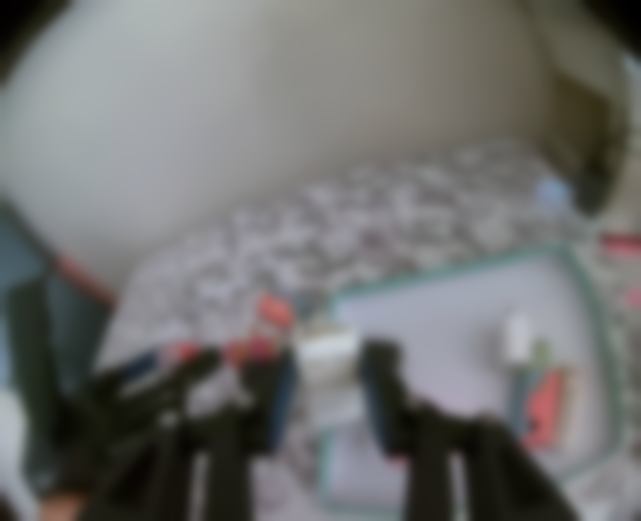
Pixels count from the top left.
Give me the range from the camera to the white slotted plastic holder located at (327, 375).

roughly 0.105 metres

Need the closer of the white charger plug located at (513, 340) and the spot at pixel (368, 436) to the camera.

the white charger plug located at (513, 340)

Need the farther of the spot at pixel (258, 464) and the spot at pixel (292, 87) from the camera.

the spot at pixel (292, 87)

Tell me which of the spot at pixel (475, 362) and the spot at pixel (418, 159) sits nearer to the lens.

the spot at pixel (475, 362)

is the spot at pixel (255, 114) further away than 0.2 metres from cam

yes

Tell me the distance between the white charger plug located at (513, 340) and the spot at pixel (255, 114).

roughly 0.555 metres

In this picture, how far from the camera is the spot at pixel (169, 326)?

roughly 0.442 metres

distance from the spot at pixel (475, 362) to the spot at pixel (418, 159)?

roughly 0.374 metres

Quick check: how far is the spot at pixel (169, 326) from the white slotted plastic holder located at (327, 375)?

roughly 0.466 metres

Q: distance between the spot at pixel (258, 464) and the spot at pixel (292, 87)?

roughly 0.597 metres

